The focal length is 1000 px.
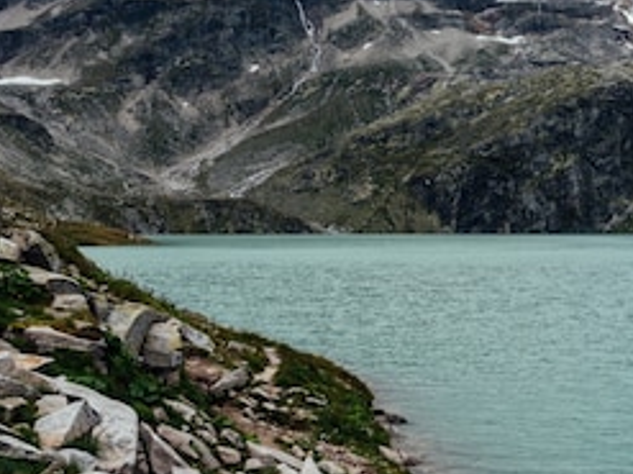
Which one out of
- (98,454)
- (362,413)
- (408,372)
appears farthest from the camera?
(408,372)

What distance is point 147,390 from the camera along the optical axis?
29.1m

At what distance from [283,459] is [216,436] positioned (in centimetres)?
247

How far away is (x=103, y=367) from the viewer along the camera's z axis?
28269 millimetres

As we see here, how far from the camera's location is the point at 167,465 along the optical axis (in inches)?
909

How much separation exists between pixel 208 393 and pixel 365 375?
85.5ft

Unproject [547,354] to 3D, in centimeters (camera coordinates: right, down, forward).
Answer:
(1578, 804, 6747)

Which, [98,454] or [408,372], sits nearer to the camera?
[98,454]

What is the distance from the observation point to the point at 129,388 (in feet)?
92.2

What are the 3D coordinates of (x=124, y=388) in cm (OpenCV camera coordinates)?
(-523, 414, 2792)

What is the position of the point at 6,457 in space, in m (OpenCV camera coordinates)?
(-5.42, 3.87, 18.05)

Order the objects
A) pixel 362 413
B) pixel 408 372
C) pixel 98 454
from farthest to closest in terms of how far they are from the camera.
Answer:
pixel 408 372
pixel 362 413
pixel 98 454

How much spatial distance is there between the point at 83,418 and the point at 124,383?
7094 mm

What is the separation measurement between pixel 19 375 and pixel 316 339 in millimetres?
54828

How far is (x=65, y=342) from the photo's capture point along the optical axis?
28.2 meters

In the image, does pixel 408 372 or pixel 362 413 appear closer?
pixel 362 413

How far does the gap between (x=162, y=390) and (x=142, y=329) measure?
3825 millimetres

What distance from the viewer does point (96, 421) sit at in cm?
2180

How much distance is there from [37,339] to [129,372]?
9.96 ft

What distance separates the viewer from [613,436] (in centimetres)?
4316

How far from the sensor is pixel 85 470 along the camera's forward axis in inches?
751

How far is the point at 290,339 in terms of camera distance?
76310 mm
